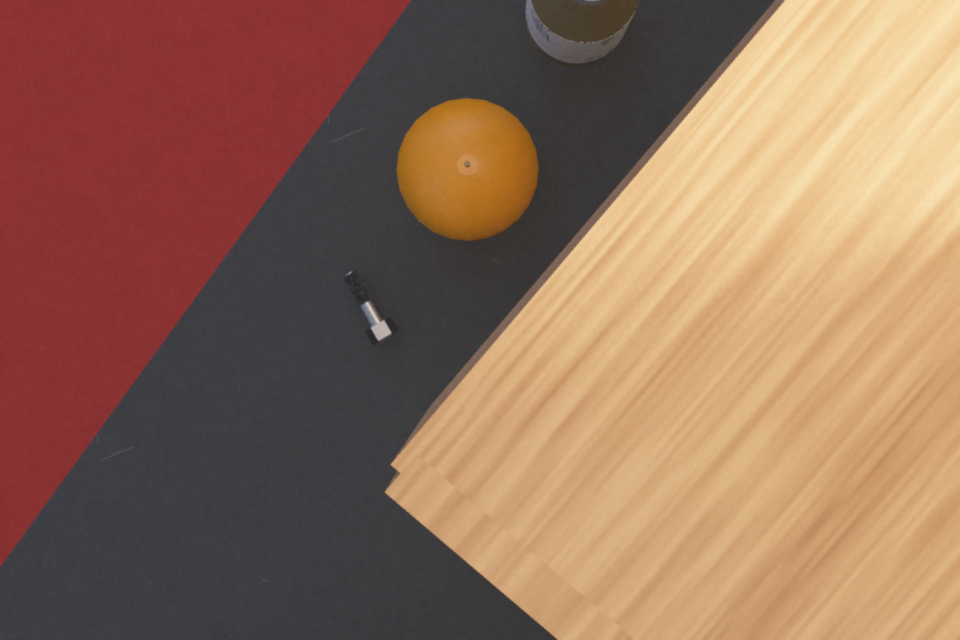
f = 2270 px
- What depth would a depth sensor at the camera report for the surface at <499, 565>?
A. 30.3 centimetres B. 59.7 centimetres
- B.
- Depth of the surface at <464, 151> from the viewer?
A. 68.4 centimetres B. 102.8 centimetres C. 154.4 centimetres D. 232.0 centimetres
- B.
- the surface at <877, 293> vs the surface at <612, 66>, which is further away
A. the surface at <877, 293> B. the surface at <612, 66>
- B.
- Measured from the camera, is the surface at <921, 85> farther than the surface at <403, 155>?
A. No B. Yes
- A.
- Depth to the surface at <611, 22>, please.
A. 66.5 centimetres B. 45.4 centimetres C. 97.5 centimetres D. 30.9 centimetres
- C.
